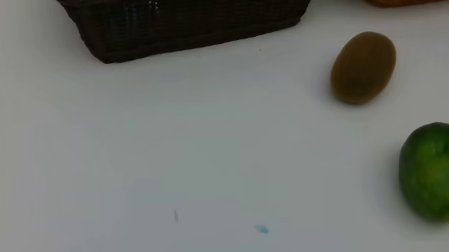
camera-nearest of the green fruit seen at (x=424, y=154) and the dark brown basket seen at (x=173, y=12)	The green fruit.
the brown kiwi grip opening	5 cm.
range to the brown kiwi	46 cm.
